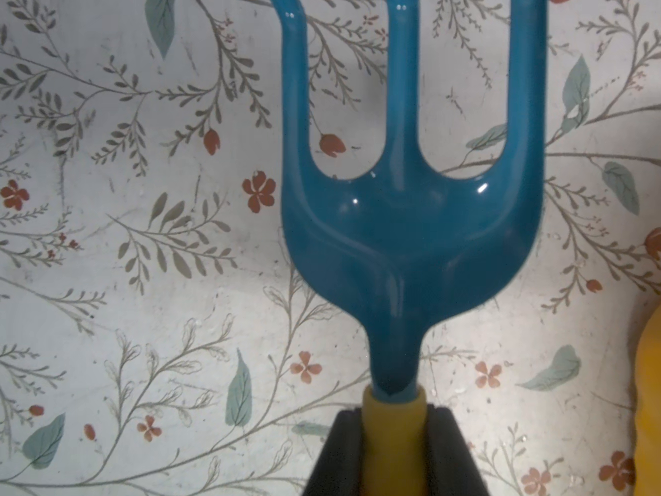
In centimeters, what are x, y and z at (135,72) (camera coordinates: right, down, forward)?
(-8.8, -7.7, 17.3)

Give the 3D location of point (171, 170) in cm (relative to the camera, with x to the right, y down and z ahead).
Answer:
(-7.1, -3.4, 17.1)

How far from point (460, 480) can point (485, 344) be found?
0.085 metres

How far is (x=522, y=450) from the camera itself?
13.8cm

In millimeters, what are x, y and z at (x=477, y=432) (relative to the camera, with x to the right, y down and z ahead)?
(66, 77, 143)

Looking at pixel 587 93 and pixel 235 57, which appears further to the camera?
pixel 235 57

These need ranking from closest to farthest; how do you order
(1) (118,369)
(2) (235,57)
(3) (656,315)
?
(3) (656,315) < (2) (235,57) < (1) (118,369)

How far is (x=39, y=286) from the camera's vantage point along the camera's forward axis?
0.642 ft

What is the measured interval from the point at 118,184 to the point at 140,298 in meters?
0.052

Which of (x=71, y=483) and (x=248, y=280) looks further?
(x=71, y=483)

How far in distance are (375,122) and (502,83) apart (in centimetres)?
5.5

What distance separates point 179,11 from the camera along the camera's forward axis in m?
0.164

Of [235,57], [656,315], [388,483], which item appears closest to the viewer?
[388,483]

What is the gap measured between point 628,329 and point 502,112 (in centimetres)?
10.0

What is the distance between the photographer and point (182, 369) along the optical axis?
0.584ft

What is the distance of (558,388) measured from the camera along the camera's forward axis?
0.432ft

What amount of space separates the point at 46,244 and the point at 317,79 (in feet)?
0.505

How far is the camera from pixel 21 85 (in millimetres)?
190

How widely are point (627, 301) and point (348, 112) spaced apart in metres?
0.140

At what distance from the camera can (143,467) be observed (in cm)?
18.9

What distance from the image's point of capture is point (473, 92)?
0.131m

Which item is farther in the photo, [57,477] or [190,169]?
[57,477]

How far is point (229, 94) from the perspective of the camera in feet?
0.527
